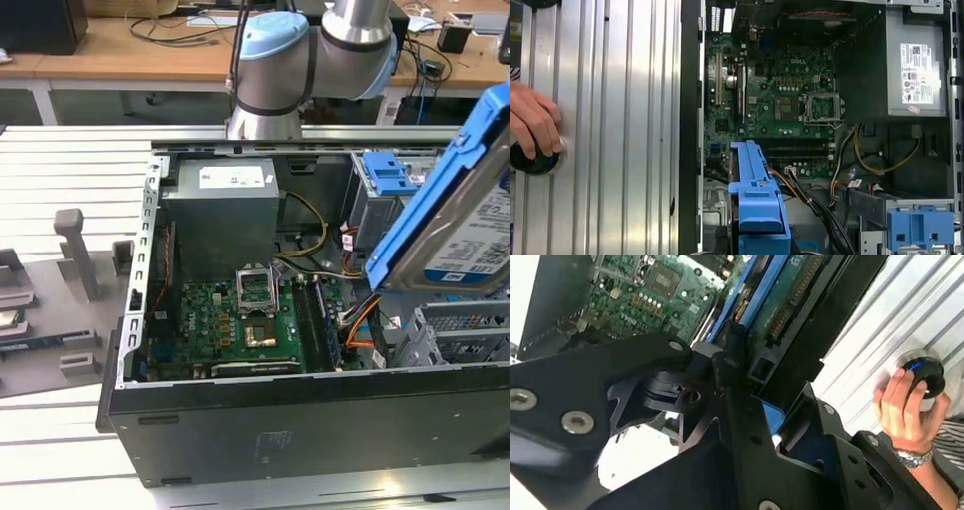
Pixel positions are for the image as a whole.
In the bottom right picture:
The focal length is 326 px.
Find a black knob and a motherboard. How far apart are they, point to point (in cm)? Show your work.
Black knob: at (922, 375), depth ≈ 47.0 cm
Motherboard: at (643, 285), depth ≈ 46.7 cm
Gap in the image plane ≈ 42.4 cm
Depth gap = 47.0 − 46.7 = 0.3 cm
Total distance = √(gap in the image plane² + depth gap²) = √(42.4² + 0.3²) = 42.4 cm
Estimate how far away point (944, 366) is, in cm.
50.7
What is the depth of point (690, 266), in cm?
45.0
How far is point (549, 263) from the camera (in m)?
0.34
